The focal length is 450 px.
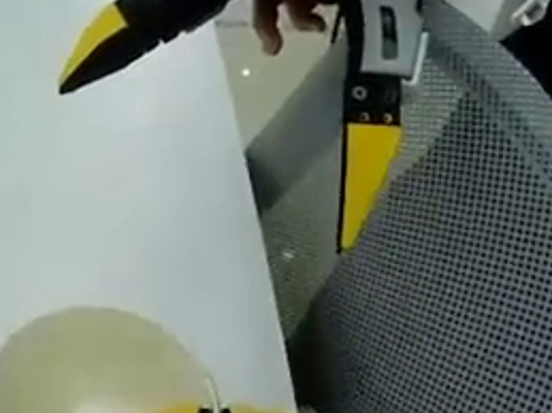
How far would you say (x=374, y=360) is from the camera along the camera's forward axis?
0.28 metres

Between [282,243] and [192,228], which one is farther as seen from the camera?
[282,243]

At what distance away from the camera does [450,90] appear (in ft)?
0.80

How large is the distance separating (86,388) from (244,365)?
0.403 feet

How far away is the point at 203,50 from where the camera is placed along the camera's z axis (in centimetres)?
42.0

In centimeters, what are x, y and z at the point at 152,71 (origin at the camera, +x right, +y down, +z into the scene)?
(-11.0, -12.3, 38.3)

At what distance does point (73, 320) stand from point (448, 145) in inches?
8.59

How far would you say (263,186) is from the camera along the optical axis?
35.2 centimetres

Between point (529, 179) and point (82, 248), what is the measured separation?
258 mm

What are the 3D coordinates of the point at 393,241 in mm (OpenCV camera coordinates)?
(77, 23, 288)

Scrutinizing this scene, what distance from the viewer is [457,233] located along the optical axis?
0.802 ft

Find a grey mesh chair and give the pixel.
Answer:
[521, 324]

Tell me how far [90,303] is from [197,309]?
0.204 ft

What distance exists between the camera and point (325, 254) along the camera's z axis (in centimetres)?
33.3

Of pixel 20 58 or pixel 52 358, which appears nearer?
pixel 52 358

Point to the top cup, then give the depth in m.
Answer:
(77,399), 0.126 m

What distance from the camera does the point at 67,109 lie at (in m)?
0.33

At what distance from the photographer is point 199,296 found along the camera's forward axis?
0.26m

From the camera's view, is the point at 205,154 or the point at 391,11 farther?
the point at 205,154
